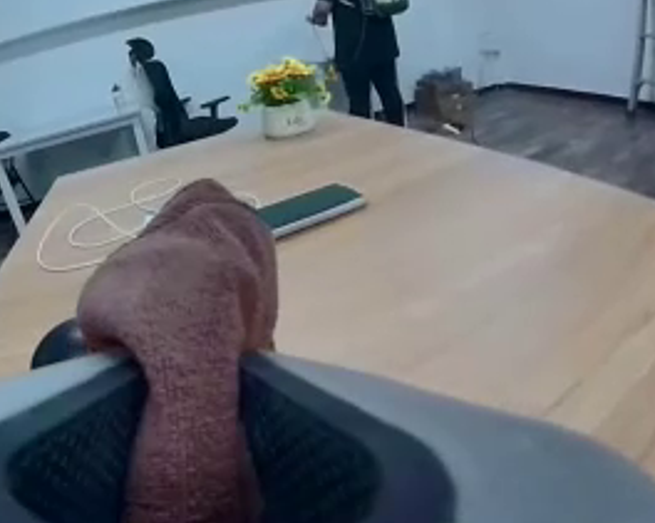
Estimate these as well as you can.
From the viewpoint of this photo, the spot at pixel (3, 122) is 1.983 meters away.
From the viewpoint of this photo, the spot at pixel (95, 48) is 2.088 meters away.
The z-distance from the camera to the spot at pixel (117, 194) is 0.644 meters.
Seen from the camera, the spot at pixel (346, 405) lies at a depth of 0.091 meters.
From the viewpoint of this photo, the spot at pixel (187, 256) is 0.098 meters away.
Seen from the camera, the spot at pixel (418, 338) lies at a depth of 0.304 meters.
